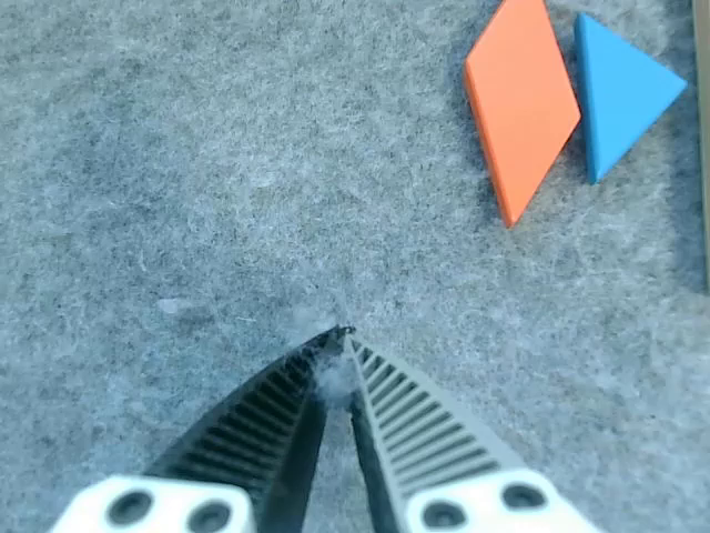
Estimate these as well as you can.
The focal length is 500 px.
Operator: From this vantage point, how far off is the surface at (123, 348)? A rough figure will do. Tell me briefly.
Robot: Around 6 inches.
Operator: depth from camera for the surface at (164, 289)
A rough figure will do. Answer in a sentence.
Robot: It's 6 inches away.
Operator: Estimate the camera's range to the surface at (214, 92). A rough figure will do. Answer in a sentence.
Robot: The camera is 6 inches from the surface at (214, 92).
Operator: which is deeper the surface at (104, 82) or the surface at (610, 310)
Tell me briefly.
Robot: Probably the surface at (104, 82).
